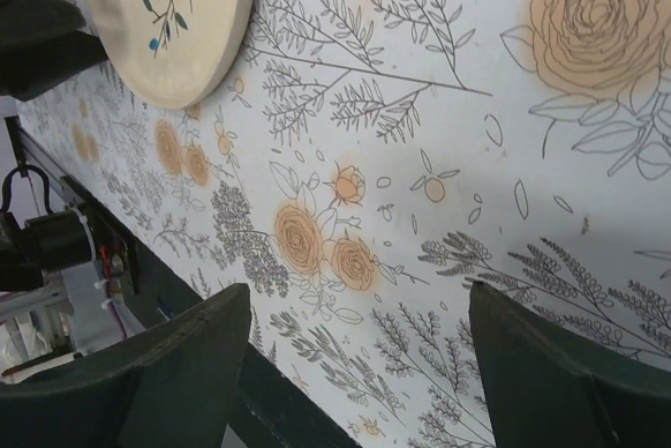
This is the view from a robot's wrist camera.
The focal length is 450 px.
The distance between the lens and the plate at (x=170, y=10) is 25.2 cm.
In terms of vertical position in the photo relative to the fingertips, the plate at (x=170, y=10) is further up.
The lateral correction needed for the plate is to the left.
